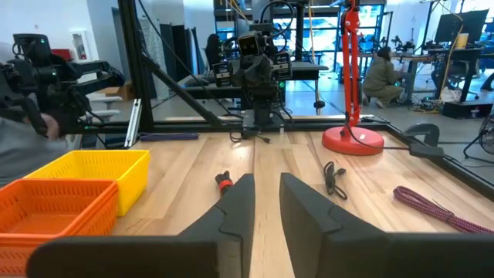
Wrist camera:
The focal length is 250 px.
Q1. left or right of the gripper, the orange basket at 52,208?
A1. left

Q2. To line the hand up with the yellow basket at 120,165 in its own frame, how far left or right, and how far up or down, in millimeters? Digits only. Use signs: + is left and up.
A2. [+240, -149]

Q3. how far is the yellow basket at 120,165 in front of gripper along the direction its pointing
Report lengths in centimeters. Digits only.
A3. 31.9

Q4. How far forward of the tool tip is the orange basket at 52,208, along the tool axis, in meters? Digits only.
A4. 0.215

